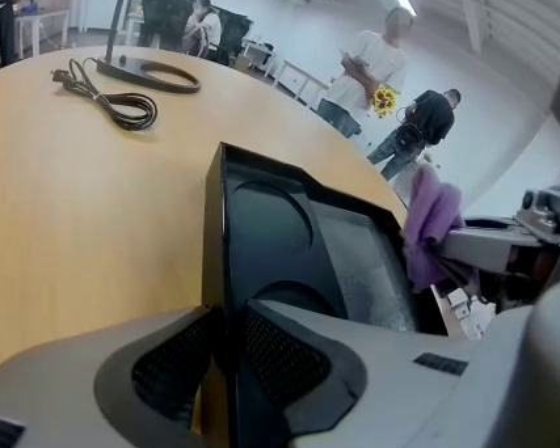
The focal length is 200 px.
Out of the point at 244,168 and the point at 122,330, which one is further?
the point at 244,168

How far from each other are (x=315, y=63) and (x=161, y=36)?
10.226ft

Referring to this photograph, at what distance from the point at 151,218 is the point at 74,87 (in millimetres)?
249

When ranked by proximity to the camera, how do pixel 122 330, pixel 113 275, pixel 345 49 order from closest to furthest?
pixel 122 330
pixel 113 275
pixel 345 49

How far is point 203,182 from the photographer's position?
18.1 centimetres

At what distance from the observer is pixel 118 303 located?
0.091 meters

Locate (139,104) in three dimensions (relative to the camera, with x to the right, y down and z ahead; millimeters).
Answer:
(-160, -142, 170)

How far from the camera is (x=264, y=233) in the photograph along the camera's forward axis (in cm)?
15.4

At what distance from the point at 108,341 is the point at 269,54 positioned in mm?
5379

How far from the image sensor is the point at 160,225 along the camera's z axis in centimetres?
13.2

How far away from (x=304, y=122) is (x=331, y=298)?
0.462m

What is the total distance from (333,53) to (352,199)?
4.170 meters

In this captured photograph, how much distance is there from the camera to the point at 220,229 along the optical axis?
0.126m

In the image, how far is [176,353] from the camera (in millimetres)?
72

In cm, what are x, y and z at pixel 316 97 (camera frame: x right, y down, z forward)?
(76.5, -226.0, 327.8)

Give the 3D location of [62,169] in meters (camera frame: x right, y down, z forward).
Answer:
(-0.179, -0.042, 0.100)

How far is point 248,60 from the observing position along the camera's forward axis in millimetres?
3556

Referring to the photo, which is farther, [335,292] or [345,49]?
[345,49]

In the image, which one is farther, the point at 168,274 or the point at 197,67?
the point at 197,67

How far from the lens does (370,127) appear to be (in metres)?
3.043

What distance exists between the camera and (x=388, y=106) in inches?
45.15

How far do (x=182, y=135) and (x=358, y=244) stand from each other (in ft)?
0.803

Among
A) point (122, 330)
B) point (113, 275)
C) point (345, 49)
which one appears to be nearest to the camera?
point (122, 330)
